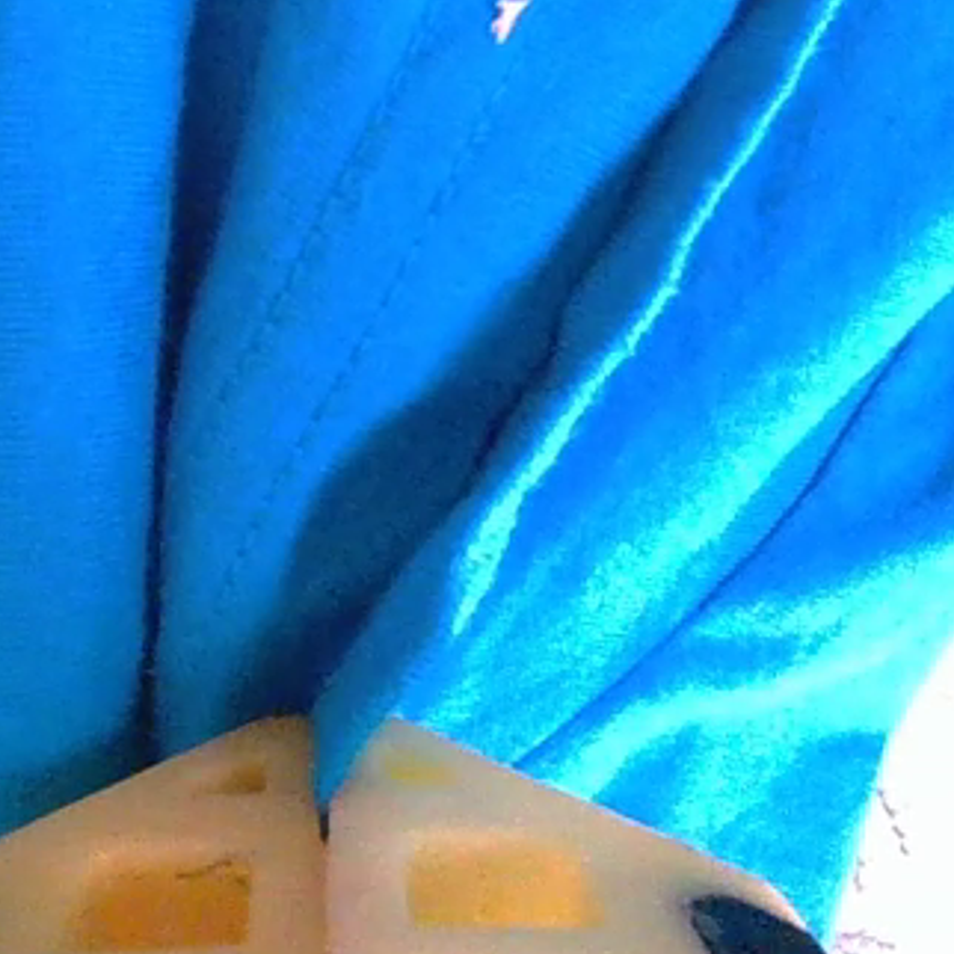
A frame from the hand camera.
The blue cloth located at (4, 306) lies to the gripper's left.
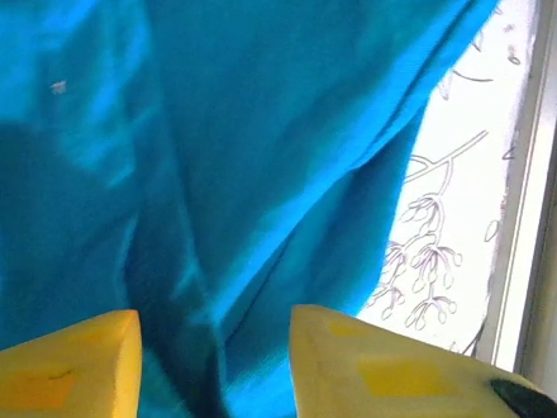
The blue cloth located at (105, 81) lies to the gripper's left.
